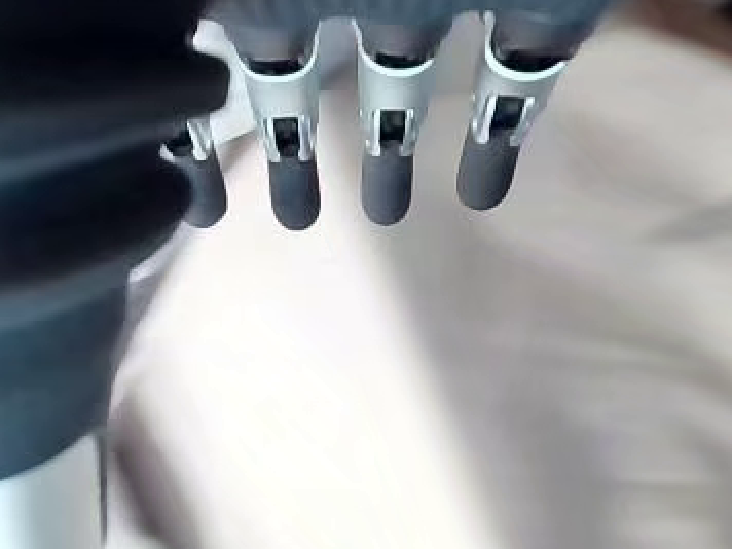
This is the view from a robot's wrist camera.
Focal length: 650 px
In this image, which is closer: pixel (35, 543) or pixel (194, 70)?
Pixel (194, 70).
In this image, which is closer: pixel (410, 116) or pixel (192, 48)?
Pixel (192, 48).
Can you tell how far pixel (72, 502) is from the camera (inches)?
Around 4 in.
